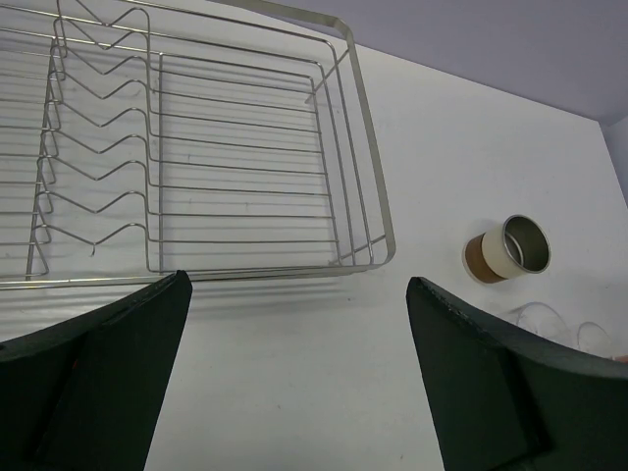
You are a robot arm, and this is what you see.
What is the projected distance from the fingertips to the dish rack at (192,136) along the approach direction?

Close to 301 millimeters.

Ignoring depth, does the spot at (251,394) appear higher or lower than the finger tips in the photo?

The spot at (251,394) is lower in the photo.

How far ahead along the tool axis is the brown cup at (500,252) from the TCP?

It's 207 millimeters.

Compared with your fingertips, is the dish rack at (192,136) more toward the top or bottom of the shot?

The dish rack at (192,136) is nearer the top of the shot than the fingertips.

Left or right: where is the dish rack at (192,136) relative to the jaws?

From what I can see, left.

